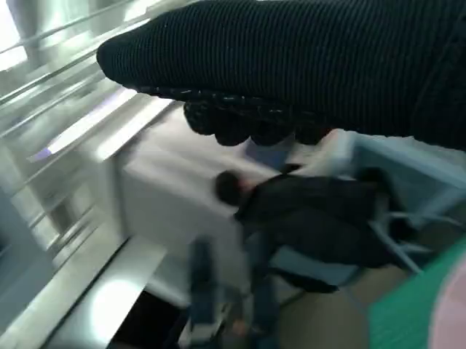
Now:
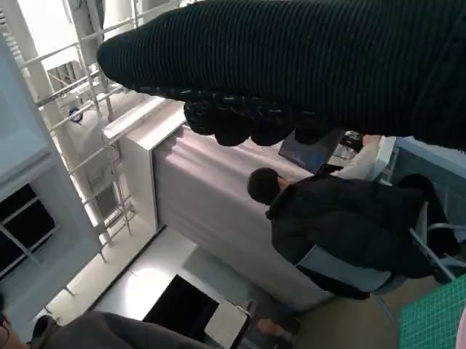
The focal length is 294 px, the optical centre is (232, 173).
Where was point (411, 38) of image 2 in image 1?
on the gripper
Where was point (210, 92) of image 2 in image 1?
on the gripper
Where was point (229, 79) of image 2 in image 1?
on the gripper
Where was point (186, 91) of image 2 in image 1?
on the gripper
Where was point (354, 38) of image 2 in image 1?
on the gripper
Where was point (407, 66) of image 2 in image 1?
on the gripper
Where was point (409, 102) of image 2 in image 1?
on the gripper
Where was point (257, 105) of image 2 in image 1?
on the gripper
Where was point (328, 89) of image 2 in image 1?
on the gripper
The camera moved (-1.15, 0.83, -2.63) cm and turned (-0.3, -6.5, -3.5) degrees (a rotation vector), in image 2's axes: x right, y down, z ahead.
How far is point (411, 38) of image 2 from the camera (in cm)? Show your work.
Match in image 1: it moves with the camera, so can't triangulate
Estimated depth ≈ 5.2 cm
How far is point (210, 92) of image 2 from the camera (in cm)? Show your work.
Match in image 1: it moves with the camera, so can't triangulate
Estimated depth ≈ 7.3 cm
